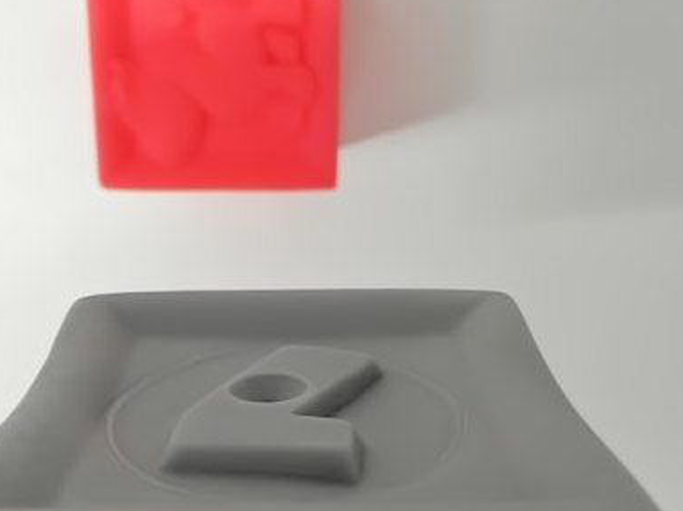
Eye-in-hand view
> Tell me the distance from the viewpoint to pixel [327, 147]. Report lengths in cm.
20.4 centimetres.
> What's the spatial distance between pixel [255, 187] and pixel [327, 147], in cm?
1.8 centimetres.
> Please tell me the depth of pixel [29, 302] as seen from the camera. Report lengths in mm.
263 millimetres.
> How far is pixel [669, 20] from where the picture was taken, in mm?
249 millimetres.
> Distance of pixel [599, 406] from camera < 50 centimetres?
Yep.
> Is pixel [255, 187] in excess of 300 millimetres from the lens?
Nope.
